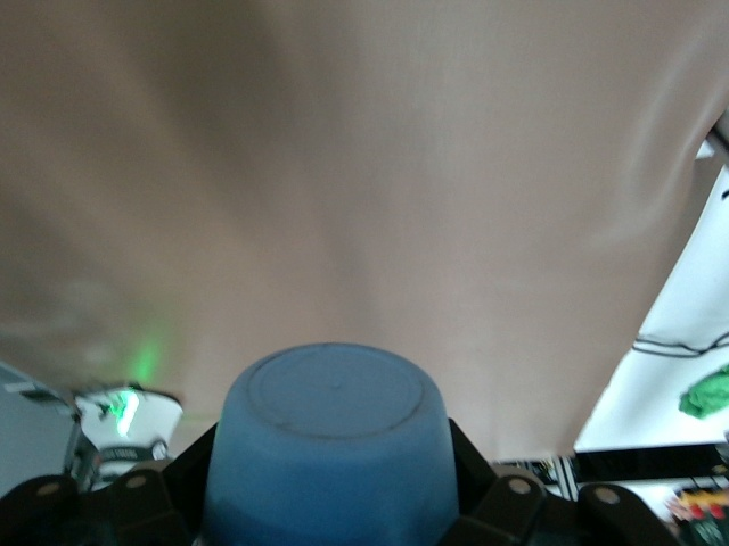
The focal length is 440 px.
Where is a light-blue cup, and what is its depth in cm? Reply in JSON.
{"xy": [333, 449], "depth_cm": 11.2}
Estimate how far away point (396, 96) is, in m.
0.410
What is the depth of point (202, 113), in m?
0.420
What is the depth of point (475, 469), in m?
0.115
